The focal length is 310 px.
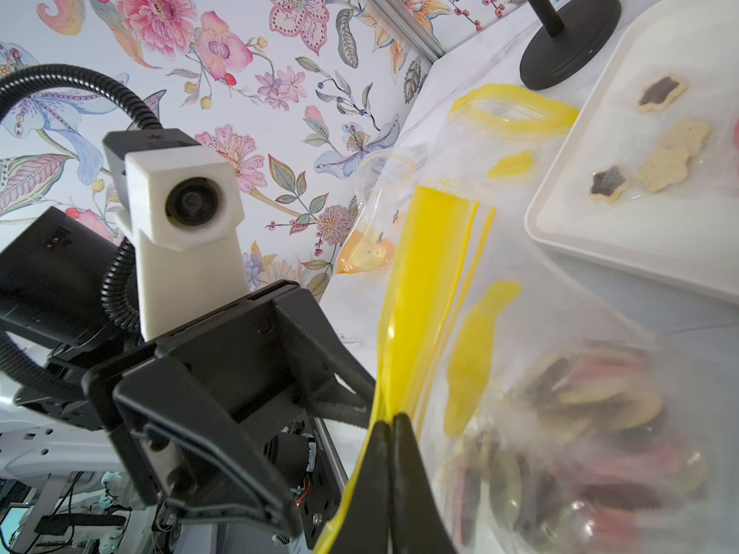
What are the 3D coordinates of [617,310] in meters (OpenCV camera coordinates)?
(0.180, 0.022, 0.215)

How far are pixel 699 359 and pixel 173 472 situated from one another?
27.2 centimetres

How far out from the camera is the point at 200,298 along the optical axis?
153 mm

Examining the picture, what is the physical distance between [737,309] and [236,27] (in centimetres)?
77.2

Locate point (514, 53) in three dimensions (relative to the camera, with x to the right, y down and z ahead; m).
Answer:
(0.218, -0.311, 0.440)

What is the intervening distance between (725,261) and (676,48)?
185 mm

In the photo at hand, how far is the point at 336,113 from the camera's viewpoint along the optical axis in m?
0.688

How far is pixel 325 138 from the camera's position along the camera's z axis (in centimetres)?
69.2

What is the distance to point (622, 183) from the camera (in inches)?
9.32

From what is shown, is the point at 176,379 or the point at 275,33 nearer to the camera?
the point at 176,379

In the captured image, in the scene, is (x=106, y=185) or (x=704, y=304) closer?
(x=704, y=304)

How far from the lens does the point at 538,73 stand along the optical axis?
14.26 inches

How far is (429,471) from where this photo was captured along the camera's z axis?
0.711 ft

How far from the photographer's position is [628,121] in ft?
0.819

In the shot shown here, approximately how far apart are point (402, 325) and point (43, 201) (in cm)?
72.2

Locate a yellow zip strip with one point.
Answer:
(425, 268)

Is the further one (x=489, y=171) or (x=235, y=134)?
(x=235, y=134)

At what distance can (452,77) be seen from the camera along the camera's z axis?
0.580 m
